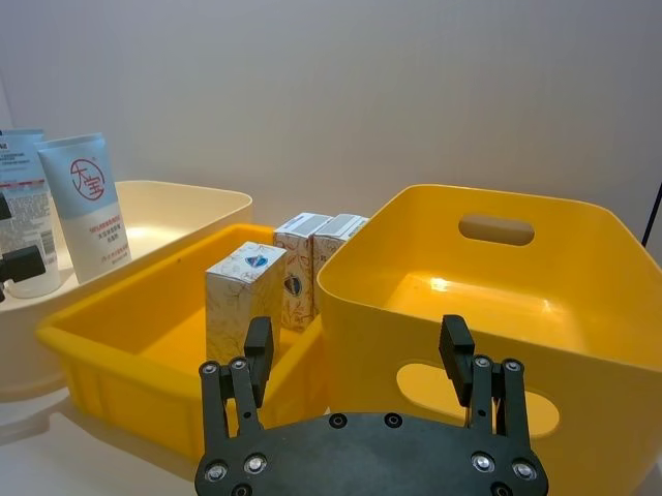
Prompt: Let me know the depth of the surface at (251, 22). Answer in inches. Answer in JSON.
Response: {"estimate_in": 19.5}

Prompt: Taking the surface at (305, 382) as the reference, how far behind it is the surface at (181, 48) in depth, in inches? Answer in JSON.
Response: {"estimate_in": 11.1}

Prompt: Depth reading at the surface at (367, 461), in inches? Answer in JSON.
Response: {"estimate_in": 4.2}

Prompt: Tell me how far into the scene the surface at (325, 30) sits, measured from the camera. Answer in inches. Answer in JSON.
Response: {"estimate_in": 18.3}

